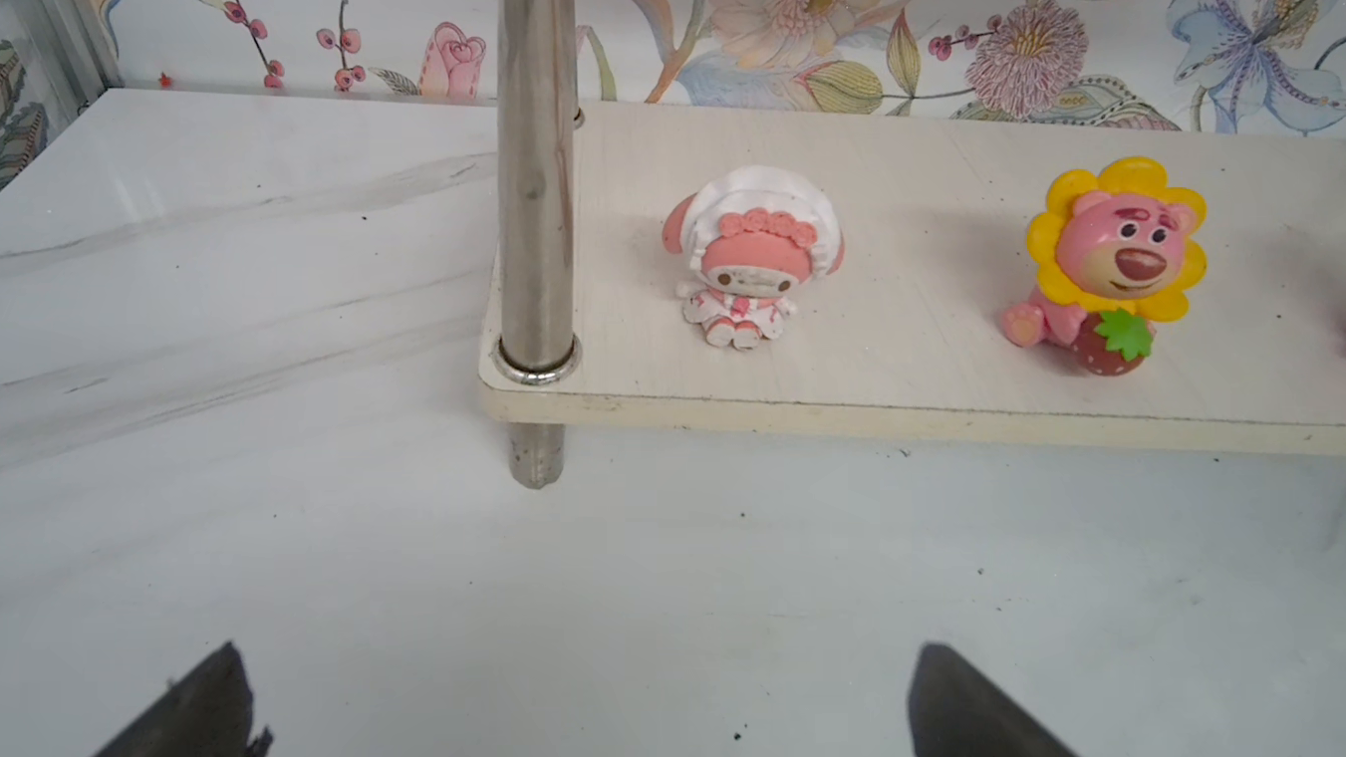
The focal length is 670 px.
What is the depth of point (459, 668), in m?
0.226
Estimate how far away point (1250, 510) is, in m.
0.282
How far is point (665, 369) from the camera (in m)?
0.234
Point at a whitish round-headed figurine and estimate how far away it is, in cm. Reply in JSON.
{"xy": [755, 233], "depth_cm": 21.0}
